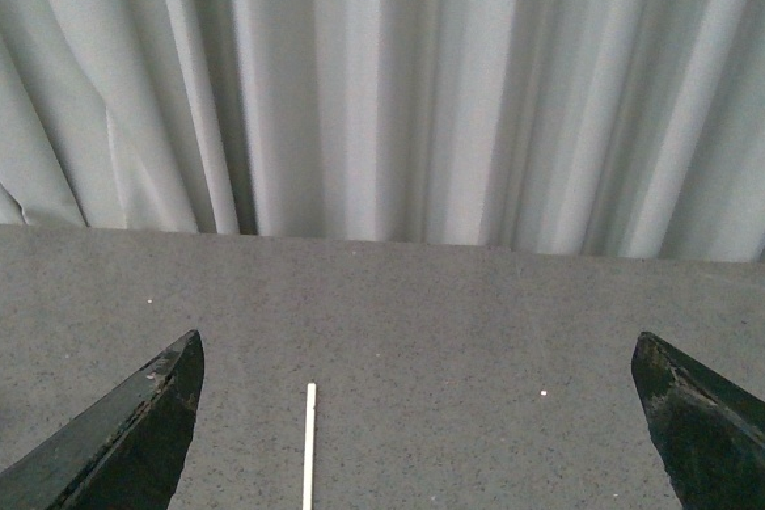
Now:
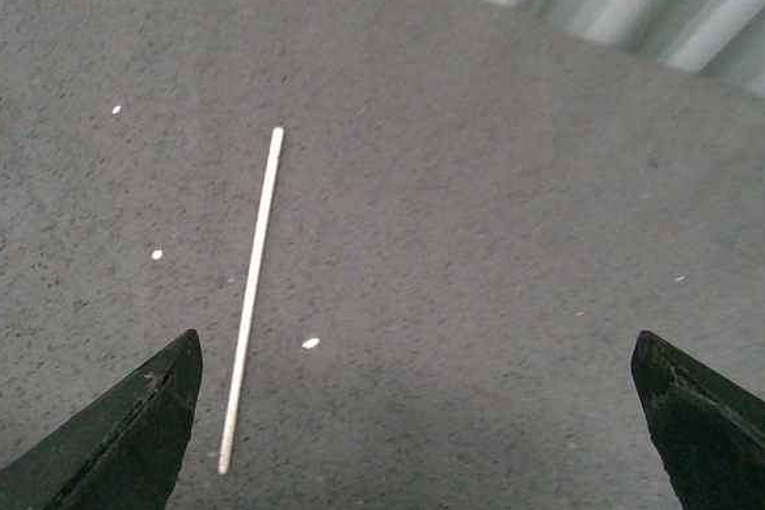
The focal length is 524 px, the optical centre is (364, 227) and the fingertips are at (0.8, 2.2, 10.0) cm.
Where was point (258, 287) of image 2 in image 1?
out of view
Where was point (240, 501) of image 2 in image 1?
out of view
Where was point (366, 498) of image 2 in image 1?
out of view
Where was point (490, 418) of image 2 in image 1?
out of view
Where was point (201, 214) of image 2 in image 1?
[256, 469]
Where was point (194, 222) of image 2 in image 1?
[251, 477]
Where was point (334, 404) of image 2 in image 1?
out of view
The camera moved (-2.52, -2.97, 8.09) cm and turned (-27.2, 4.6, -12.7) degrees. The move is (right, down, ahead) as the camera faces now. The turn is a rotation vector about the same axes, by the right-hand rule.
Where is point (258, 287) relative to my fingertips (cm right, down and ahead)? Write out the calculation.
In image 1: out of view, so can't triangulate
Depth ~ 31.6 cm
Right of the camera = (x - centre x) * depth / focal length = (258 - 364) * 31.6 / 524 = -6.4 cm
Down from the camera = (y - centre y) * depth / focal length = (287 - 227) * 31.6 / 524 = 3.6 cm
From the fingertips = (right, down, depth) - fingertips = (-6.4, 3.6, 31.6) - (0.8, 2.2, 10.0) = (-7.2, 1.4, 21.6) cm
Between the fingers? no
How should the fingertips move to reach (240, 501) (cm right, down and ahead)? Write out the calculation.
In image 1: out of view, so can't triangulate
Depth ~ 25.9 cm
Right of the camera ~ -6.2 cm
Down from the camera ~ 13.7 cm
From the fingertips = (right, down, depth) - fingertips = (-6.2, 13.7, 25.9) - (0.8, 2.2, 10.0) = (-7.0, 11.5, 15.9) cm
Between the fingers? no
